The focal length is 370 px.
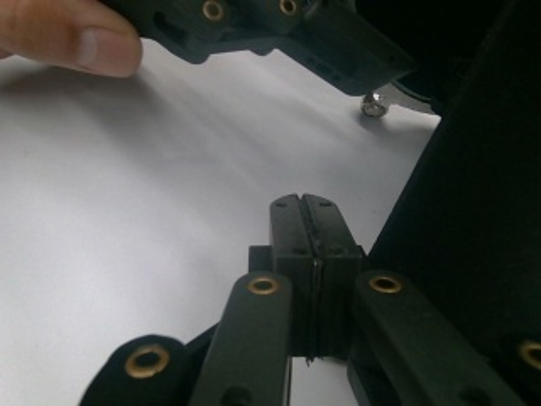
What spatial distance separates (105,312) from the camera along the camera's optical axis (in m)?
0.118

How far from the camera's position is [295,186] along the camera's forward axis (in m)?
0.147

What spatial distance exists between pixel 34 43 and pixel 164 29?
0.126ft

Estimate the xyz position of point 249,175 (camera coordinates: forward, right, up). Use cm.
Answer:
(15.0, -0.9, 1.1)

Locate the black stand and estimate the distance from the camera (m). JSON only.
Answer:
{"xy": [521, 193], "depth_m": 0.088}

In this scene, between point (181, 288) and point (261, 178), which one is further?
point (261, 178)

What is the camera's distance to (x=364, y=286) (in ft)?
0.224

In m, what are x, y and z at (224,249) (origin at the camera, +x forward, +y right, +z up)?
(0.131, -0.017, -0.017)

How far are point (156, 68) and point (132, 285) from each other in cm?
11.7

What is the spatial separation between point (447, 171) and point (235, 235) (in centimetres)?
7.6

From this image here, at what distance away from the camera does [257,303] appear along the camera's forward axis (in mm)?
64

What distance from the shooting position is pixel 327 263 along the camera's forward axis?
2.93 inches

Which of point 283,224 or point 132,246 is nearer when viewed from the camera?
point 283,224

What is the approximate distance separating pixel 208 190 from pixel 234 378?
0.335 feet

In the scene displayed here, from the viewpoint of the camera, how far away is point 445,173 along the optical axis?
0.267ft

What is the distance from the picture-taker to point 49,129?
16.3 centimetres

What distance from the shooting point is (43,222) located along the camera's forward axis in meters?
0.136

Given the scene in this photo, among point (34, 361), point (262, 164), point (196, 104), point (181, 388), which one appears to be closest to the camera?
point (181, 388)
